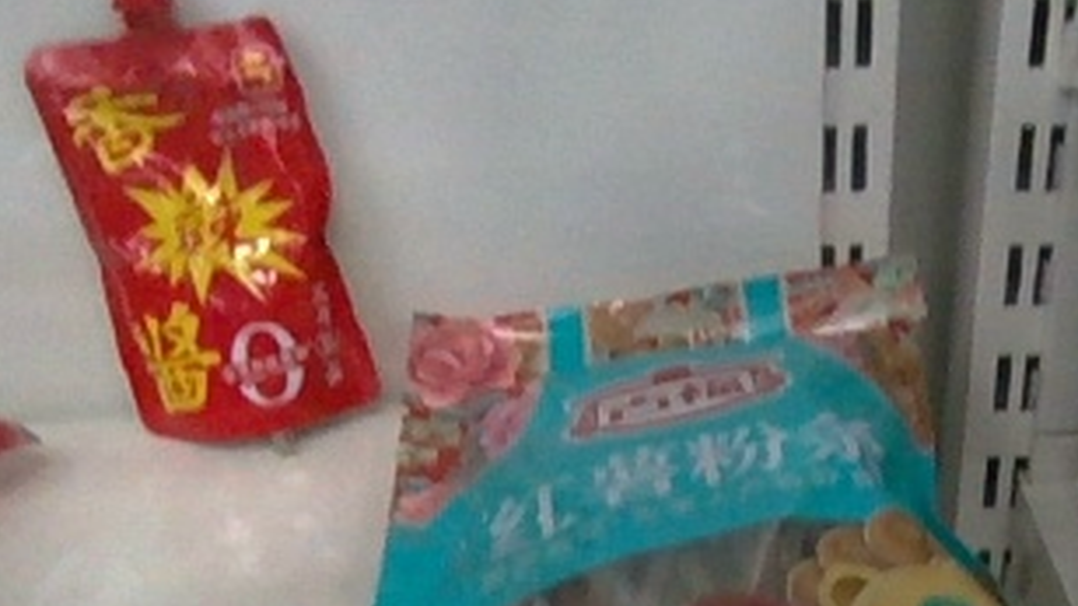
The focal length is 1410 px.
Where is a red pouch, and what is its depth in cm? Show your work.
Pixel: (180, 127)
Edges: (89, 233), (321, 154)
Span in pixels = √((321 − 89)² + (233 − 154)²) = 245 px
Real span ≈ 8.8 cm
Depth = focal length × real span ÷ span in pixels = 1410 × 8.8 ÷ 245 = 50.6 cm
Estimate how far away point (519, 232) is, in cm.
53.6
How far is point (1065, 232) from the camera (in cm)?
56.1
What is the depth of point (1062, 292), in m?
0.575
